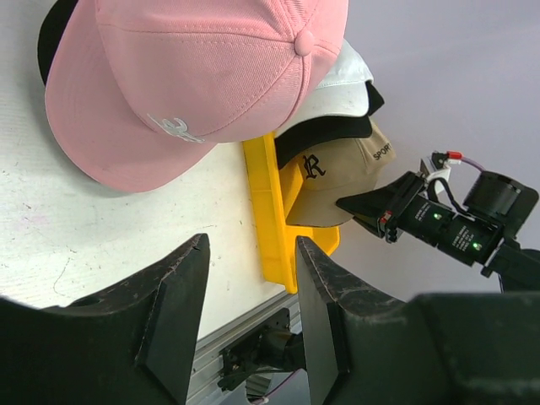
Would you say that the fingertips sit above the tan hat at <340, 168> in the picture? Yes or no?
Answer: no
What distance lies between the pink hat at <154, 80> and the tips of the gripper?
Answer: ~13.7 cm
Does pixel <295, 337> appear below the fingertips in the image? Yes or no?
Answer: yes
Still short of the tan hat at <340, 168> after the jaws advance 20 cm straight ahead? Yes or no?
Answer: yes
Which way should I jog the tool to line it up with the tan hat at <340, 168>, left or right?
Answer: right
